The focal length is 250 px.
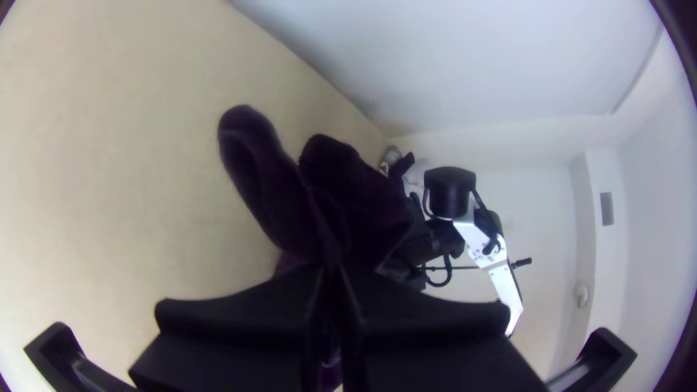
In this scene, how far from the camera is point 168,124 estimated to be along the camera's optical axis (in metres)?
0.21

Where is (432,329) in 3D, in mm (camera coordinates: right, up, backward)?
(18, -23, -37)

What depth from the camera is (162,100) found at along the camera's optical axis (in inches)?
7.85

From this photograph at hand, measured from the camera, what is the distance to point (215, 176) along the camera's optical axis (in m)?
0.26

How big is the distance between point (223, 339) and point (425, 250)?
0.31 m

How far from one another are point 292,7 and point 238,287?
58.1 cm

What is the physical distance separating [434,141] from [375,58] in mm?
729

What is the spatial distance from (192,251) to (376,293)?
0.23m

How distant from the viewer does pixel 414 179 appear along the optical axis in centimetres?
67.1

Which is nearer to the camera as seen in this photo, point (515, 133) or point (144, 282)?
point (144, 282)

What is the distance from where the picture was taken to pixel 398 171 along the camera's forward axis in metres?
0.68

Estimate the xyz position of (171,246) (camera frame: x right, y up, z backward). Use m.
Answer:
(-0.154, -0.044, -0.205)

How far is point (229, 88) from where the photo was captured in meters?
0.28

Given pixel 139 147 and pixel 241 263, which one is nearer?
pixel 139 147

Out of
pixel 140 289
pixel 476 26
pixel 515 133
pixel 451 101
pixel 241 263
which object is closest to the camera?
pixel 140 289

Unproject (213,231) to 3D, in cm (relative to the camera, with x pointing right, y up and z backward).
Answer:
(-12.8, -3.4, -24.9)

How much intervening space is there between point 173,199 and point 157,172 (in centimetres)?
3.2

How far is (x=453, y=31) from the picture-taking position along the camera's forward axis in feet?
1.60

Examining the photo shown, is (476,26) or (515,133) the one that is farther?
(515,133)

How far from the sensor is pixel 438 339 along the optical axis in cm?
3.8

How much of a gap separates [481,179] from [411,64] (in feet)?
4.82

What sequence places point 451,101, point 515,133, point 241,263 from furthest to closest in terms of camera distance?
point 515,133, point 451,101, point 241,263

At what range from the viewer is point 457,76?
685 mm
